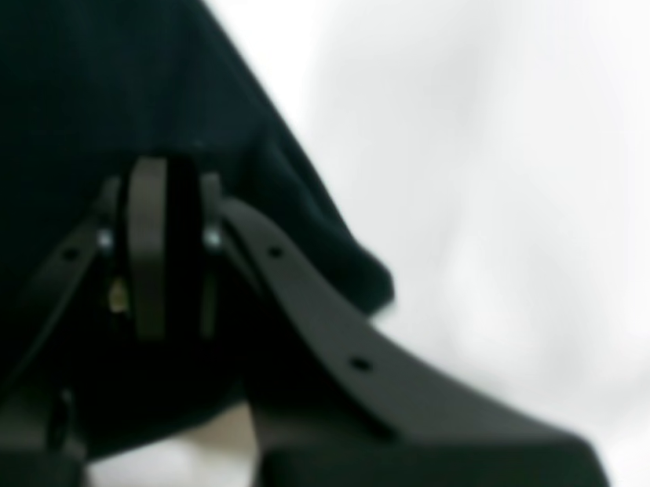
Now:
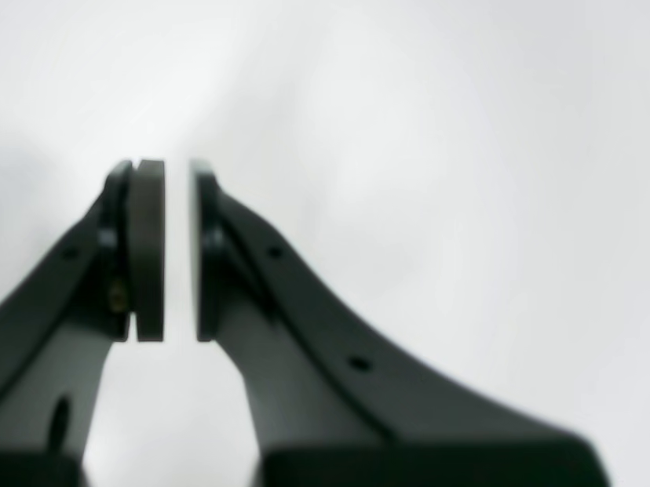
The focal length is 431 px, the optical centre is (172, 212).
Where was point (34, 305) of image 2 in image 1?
on the gripper
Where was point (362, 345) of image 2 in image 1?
on the gripper
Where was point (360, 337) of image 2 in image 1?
on the gripper
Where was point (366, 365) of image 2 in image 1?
on the gripper
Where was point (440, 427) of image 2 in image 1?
on the gripper
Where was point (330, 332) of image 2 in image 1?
on the gripper
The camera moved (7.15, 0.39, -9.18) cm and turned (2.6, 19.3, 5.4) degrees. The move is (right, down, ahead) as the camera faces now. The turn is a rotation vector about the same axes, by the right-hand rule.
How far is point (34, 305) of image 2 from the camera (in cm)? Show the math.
Match in image 1: it moves with the camera, so can't triangulate
Estimated depth: about 6.9 cm
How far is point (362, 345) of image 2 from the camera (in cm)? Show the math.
Match in image 1: it moves with the camera, so can't triangulate
Estimated depth: about 6.2 cm
